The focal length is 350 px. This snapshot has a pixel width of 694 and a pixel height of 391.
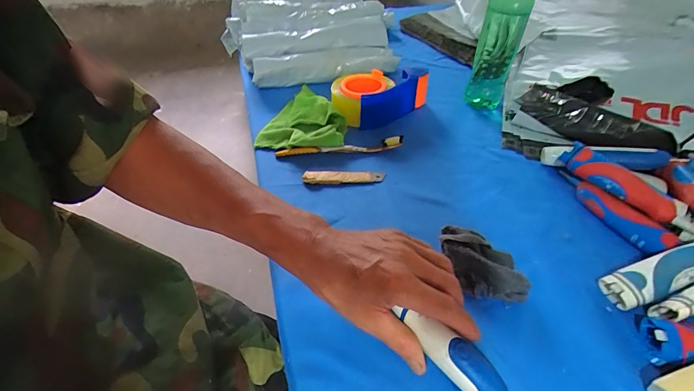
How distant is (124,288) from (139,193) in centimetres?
12.9

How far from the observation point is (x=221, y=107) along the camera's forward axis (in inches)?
74.59

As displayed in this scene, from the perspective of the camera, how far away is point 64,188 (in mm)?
294

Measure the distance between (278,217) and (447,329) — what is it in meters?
0.170

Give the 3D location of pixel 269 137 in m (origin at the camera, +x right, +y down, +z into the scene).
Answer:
(-0.119, -0.089, 0.533)

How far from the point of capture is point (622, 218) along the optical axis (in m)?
0.398

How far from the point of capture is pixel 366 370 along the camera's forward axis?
0.969 ft

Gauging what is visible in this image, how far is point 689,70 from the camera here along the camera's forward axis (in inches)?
21.70

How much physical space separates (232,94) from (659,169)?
1.849 meters

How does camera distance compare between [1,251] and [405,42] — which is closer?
[1,251]

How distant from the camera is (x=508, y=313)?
33.6 centimetres

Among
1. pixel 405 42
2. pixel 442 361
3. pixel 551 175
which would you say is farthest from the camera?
pixel 405 42

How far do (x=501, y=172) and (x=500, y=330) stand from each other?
0.783 ft

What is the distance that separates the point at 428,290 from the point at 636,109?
21.29 inches

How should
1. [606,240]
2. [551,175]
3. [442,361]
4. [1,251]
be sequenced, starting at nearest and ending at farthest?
1. [1,251]
2. [442,361]
3. [606,240]
4. [551,175]

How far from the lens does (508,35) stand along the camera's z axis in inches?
21.38

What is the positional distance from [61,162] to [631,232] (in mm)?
563

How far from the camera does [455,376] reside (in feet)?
0.906

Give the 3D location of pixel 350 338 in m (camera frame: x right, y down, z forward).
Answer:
(0.003, 0.129, 0.314)

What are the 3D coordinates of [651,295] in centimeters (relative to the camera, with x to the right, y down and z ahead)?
(28.4, 9.3, 32.5)

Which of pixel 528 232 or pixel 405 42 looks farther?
pixel 405 42

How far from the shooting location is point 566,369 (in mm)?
299

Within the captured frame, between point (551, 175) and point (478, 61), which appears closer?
point (551, 175)
